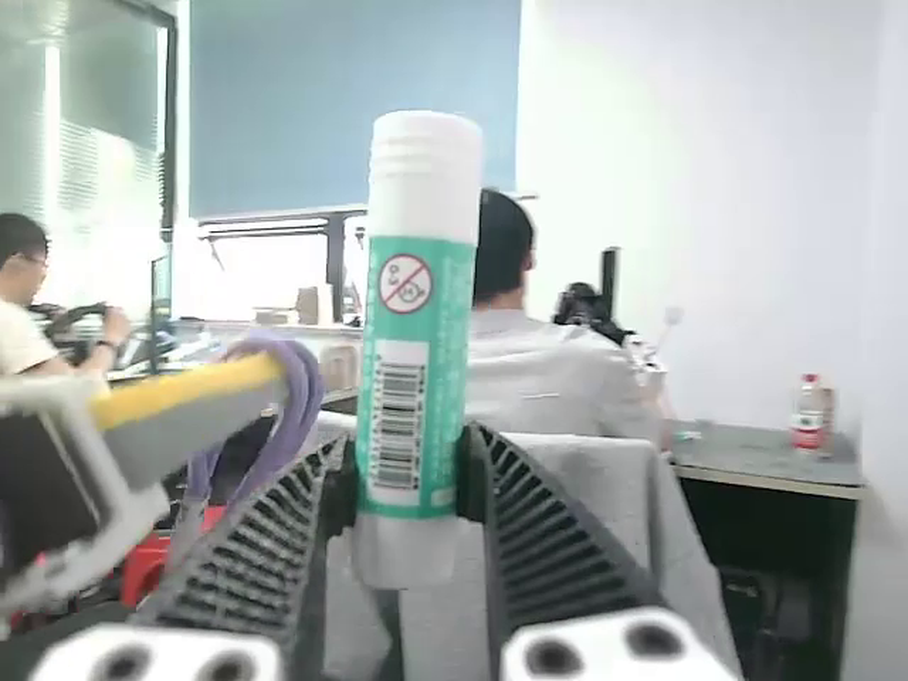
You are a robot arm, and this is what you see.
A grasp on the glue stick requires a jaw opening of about 2 centimetres.
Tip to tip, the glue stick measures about 9 centimetres.
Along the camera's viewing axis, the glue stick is 13 centimetres out.
